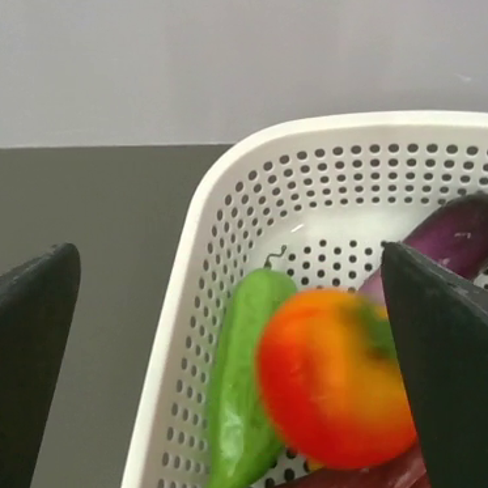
the purple eggplant at (x=469, y=232) ahead of fingertips along the gripper's axis = 9.2 centimetres.
jaw tip to the green vegetable at (x=245, y=445) distance = 16.1 centimetres.
the purple eggplant at (x=469, y=232) left/right of gripper = Right.
